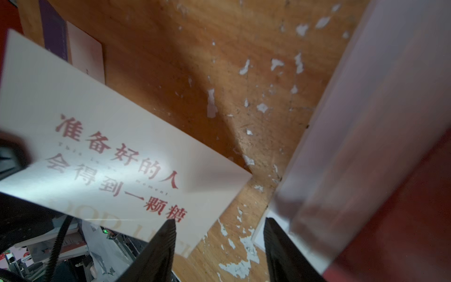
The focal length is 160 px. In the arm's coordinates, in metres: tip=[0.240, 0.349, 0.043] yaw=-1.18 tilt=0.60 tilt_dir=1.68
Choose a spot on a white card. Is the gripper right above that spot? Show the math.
White card: at (111, 158)
Where the gripper would land: (244, 200)
Offset right in the picture ≈ -0.061 m
Offset up in the picture ≈ 0.037 m
Picture right, in the arm's axes = (cos(yaw), sin(yaw)) = (cos(-1.18), sin(-1.18)) = (0.381, -0.925)
Picture up, in the arm's axes = (-sin(yaw), cos(yaw)) = (0.925, 0.381)
Move = offset right × picture right + offset up × picture up = -0.061 × (0.381, -0.925) + 0.037 × (0.925, 0.381) = (0.011, 0.071) m
Goal = tip + move = (0.240, 0.349) + (0.011, 0.071) = (0.251, 0.420) m
Length of the move = √(0.011² + 0.071²) = 0.072 m
Lined up (within 0.02 m)? 0.072 ≥ 0.02, so no
